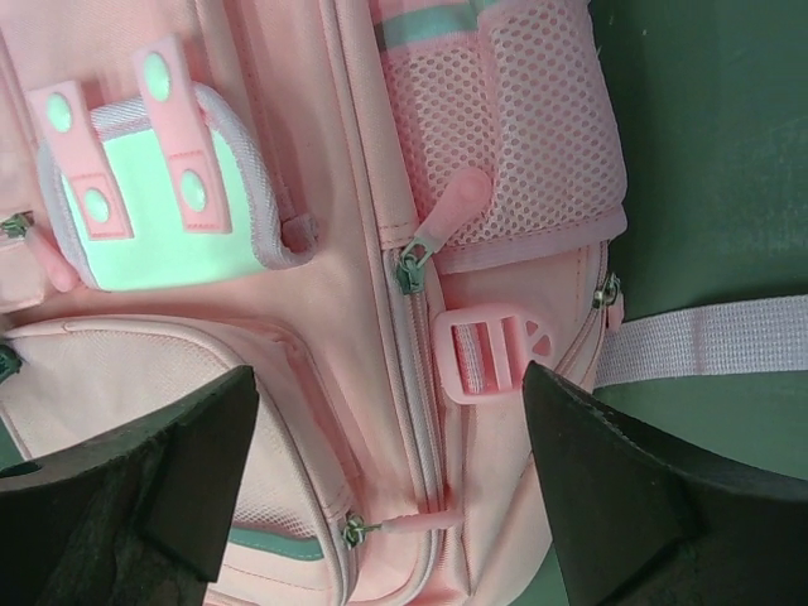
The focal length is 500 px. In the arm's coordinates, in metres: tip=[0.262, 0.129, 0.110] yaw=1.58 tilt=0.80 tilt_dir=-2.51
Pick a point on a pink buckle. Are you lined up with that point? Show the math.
Pink buckle: pixel (485, 354)
Going straight down, the gripper lands at: (422, 355)
Error right in the picture ≈ 0.017 m
Error up in the picture ≈ 0.000 m
Picture right, in the arm's axes = (cos(yaw), sin(yaw)) = (cos(1.58), sin(1.58)) = (-0.009, 1.000)
Picture up, in the arm's axes = (-sin(yaw), cos(yaw)) = (-1.000, -0.009)
Move = error right × picture right + error up × picture up = 0.017 × (-0.009, 1.000) + 0.000 × (-1.000, -0.009) = (0.000, 0.017) m
New position = tip + move = (0.262, 0.129) + (0.000, 0.017) = (0.262, 0.146) m
Length of the move = √(0.000² + 0.017²) = 0.017 m
Lined up (within 0.02 m)? 0.017 < 0.02, so yes
